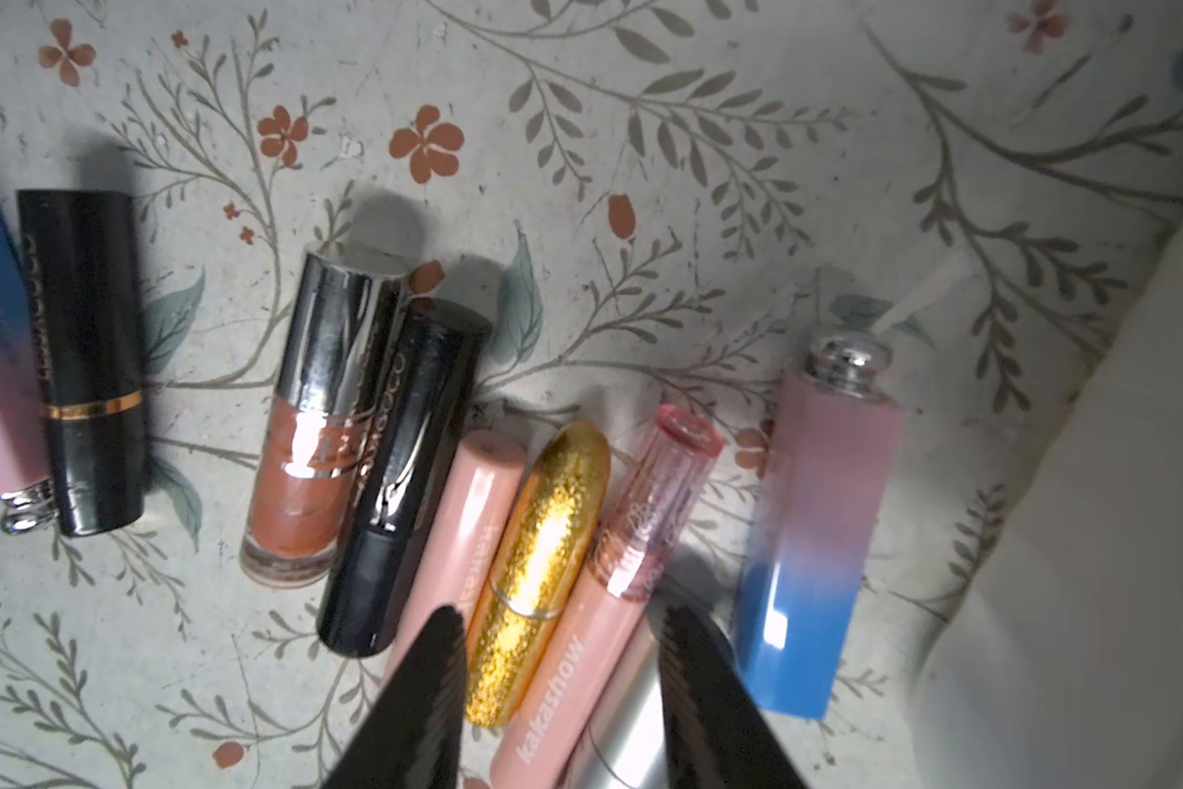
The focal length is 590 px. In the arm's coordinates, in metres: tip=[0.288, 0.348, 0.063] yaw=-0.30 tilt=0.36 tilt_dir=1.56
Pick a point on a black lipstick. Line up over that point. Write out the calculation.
Black lipstick: at (84, 358)
Where the gripper would land: (594, 520)
Gap right in the picture ≈ -0.120 m
Gap up in the picture ≈ 0.033 m
Picture right, in the arm's axes = (cos(yaw), sin(yaw)) = (cos(-0.30), sin(-0.30)) = (0.955, -0.296)
Picture up, in the arm's axes = (-sin(yaw), cos(yaw)) = (0.296, 0.955)
Move = gap right × picture right + gap up × picture up = -0.120 × (0.955, -0.296) + 0.033 × (0.296, 0.955) = (-0.105, 0.067) m
Target = tip + move = (0.288, 0.348) + (-0.105, 0.067) = (0.183, 0.415) m
Distance to move = √((-0.105)² + 0.067²) = 0.125 m
Already lined up (within 0.02 m)? 0.125 ≥ 0.02, so no
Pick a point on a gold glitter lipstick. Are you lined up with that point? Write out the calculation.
Gold glitter lipstick: at (539, 565)
Where the gripper would land: (594, 520)
Gap right in the picture ≈ -0.013 m
Gap up in the picture ≈ -0.011 m
Picture right, in the arm's axes = (cos(yaw), sin(yaw)) = (cos(-0.30), sin(-0.30)) = (0.955, -0.296)
Picture up, in the arm's axes = (-sin(yaw), cos(yaw)) = (0.296, 0.955)
Move = gap right × picture right + gap up × picture up = -0.013 × (0.955, -0.296) + (-0.011) × (0.296, 0.955) = (-0.016, -0.007) m
Target = tip + move = (0.288, 0.348) + (-0.016, -0.007) = (0.272, 0.341) m
Distance to move = √((-0.016)² + (-0.007)²) = 0.017 m
Lined up (within 0.02 m)? 0.017 < 0.02, so yes
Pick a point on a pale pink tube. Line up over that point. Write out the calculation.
Pale pink tube: at (456, 522)
Where the gripper would land: (594, 520)
Gap right in the picture ≈ -0.033 m
Gap up in the picture ≈ -0.003 m
Picture right, in the arm's axes = (cos(yaw), sin(yaw)) = (cos(-0.30), sin(-0.30)) = (0.955, -0.296)
Picture up, in the arm's axes = (-sin(yaw), cos(yaw)) = (0.296, 0.955)
Move = gap right × picture right + gap up × picture up = -0.033 × (0.955, -0.296) + (-0.003) × (0.296, 0.955) = (-0.032, 0.007) m
Target = tip + move = (0.288, 0.348) + (-0.032, 0.007) = (0.256, 0.355) m
Distance to move = √((-0.032)² + 0.007²) = 0.033 m
Already lined up (within 0.02 m)? 0.033 ≥ 0.02, so no
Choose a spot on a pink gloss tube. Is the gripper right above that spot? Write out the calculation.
Pink gloss tube: at (601, 647)
Where the gripper would land: (594, 520)
Gap right in the picture ≈ 0.002 m
Gap up in the picture ≈ -0.032 m
Picture right, in the arm's axes = (cos(yaw), sin(yaw)) = (cos(-0.30), sin(-0.30)) = (0.955, -0.296)
Picture up, in the arm's axes = (-sin(yaw), cos(yaw)) = (0.296, 0.955)
Move = gap right × picture right + gap up × picture up = 0.002 × (0.955, -0.296) + (-0.032) × (0.296, 0.955) = (-0.008, -0.031) m
Target = tip + move = (0.288, 0.348) + (-0.008, -0.031) = (0.280, 0.317) m
Distance to move = √((-0.008)² + (-0.031)²) = 0.032 m
Lined up (within 0.02 m)? 0.032 ≥ 0.02, so no
